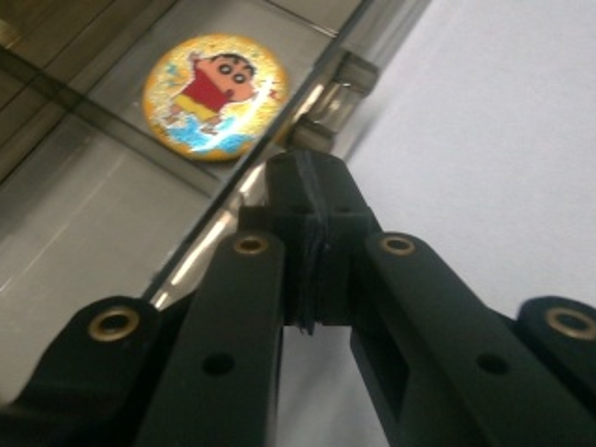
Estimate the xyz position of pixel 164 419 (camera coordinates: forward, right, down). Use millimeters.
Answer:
(44, -15, 22)

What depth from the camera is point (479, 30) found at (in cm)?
14.2

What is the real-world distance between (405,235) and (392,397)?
30 mm

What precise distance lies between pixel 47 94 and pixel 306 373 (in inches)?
4.56

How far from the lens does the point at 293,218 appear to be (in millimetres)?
82

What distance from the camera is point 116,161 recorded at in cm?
11.9

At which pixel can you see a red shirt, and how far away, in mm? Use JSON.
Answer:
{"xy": [215, 95], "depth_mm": 118}

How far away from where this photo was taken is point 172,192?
11.7 cm

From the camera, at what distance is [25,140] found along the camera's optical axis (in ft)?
0.39

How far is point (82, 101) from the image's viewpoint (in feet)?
0.40

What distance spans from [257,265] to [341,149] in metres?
0.06

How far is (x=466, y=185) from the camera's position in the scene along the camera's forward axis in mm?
121

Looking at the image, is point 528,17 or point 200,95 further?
point 528,17

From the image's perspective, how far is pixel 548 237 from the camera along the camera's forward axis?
0.381 ft

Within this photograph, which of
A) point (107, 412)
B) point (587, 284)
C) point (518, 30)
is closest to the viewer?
point (107, 412)

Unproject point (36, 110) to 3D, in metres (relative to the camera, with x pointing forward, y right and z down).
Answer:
(0.122, -0.083, -0.036)

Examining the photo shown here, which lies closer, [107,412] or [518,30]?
[107,412]
